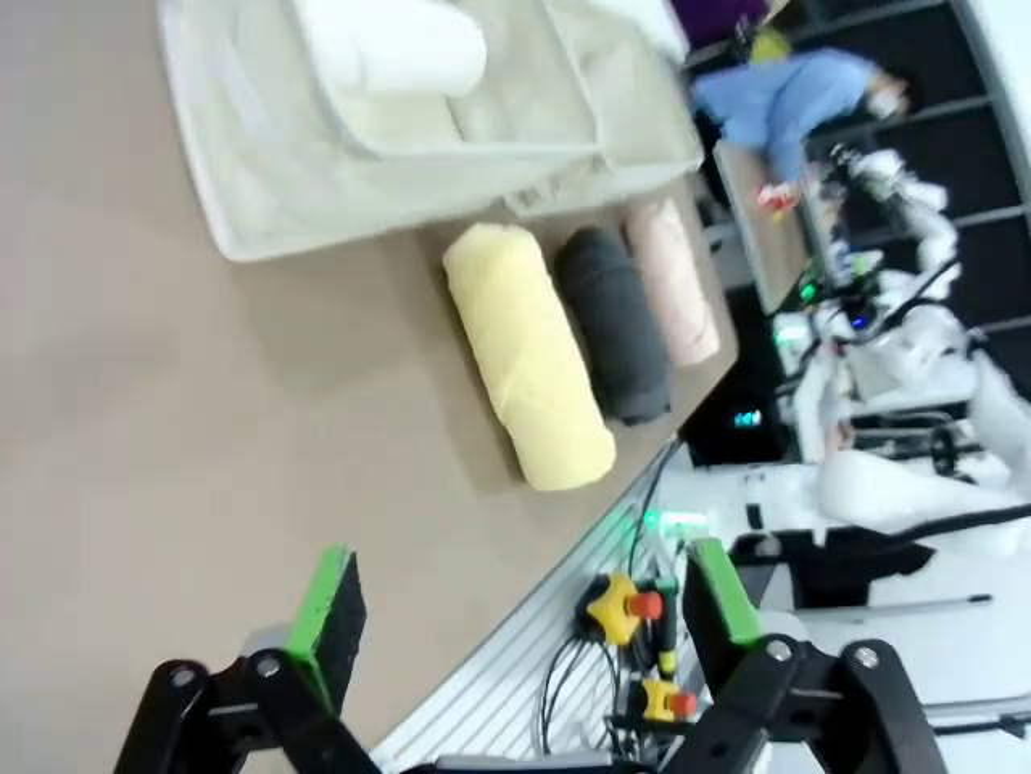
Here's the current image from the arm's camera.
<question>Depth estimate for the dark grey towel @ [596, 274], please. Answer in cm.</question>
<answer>56.2 cm</answer>
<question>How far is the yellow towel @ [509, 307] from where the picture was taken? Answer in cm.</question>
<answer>43.7 cm</answer>
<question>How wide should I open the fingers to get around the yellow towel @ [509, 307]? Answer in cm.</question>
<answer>7.9 cm</answer>
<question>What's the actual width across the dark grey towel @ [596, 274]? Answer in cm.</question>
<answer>7.3 cm</answer>
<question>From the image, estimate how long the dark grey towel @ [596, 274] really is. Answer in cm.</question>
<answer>20.6 cm</answer>
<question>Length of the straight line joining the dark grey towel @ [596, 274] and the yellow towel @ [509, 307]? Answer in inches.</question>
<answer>6.3 in</answer>
